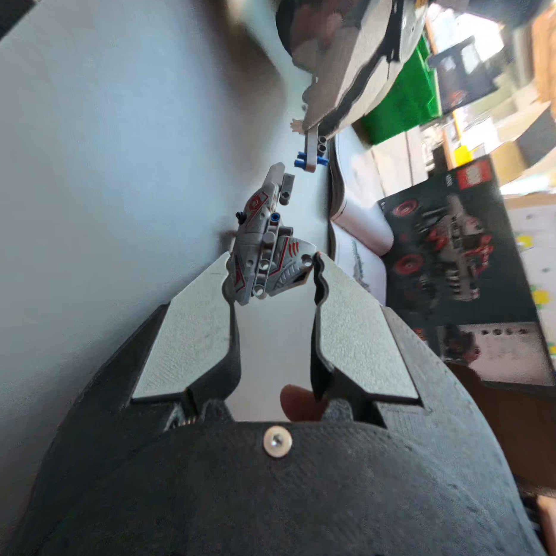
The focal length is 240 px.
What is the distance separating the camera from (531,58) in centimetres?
465.6

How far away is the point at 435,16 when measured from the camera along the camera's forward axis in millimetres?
2650

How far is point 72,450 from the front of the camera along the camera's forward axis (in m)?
0.05

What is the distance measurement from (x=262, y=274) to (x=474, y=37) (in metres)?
2.07

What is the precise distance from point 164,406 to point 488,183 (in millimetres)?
377

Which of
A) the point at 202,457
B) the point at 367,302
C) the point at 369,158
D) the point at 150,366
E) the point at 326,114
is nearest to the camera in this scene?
the point at 202,457

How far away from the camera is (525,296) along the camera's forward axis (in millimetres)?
231

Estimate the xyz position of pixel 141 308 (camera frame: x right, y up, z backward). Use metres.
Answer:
(-0.068, -0.015, -0.119)

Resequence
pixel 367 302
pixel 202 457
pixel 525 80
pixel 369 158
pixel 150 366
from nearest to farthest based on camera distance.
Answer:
1. pixel 202 457
2. pixel 150 366
3. pixel 367 302
4. pixel 369 158
5. pixel 525 80

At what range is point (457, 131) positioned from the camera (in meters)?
4.55

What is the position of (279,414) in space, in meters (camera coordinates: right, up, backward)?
(0.001, -0.094, -0.165)

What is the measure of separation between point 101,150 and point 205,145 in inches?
2.68

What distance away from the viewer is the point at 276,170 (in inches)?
6.65

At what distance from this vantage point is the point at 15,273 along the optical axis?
0.09 metres

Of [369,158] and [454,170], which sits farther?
[369,158]

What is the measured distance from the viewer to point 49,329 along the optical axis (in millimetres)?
94

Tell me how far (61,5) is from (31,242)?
12.9cm

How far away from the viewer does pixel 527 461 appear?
0.23 m

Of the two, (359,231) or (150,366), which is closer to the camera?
(150,366)

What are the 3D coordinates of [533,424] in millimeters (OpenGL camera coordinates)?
(232, -133, -219)

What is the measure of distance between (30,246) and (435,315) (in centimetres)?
34.2

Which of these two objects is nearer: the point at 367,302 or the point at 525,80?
the point at 367,302

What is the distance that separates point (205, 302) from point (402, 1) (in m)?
0.25
